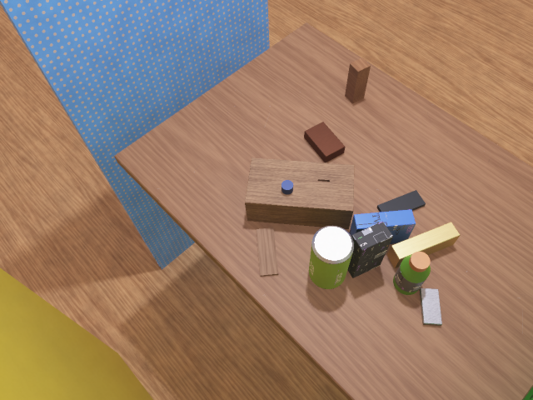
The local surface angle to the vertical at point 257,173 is 90 deg.
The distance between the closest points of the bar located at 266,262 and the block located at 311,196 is 1.2 cm.
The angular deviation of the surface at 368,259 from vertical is 0 deg.
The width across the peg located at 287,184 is 2.1 cm.
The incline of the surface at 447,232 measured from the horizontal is 0 deg.
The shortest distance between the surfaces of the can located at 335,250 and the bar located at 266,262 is 5.4 cm.
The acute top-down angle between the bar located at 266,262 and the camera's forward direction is 2 deg.
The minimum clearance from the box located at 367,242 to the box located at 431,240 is 2.1 cm.
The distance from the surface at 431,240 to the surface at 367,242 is 15.5 cm.
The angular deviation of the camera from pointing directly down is 31 deg.
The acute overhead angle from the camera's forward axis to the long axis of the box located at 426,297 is 8 deg.
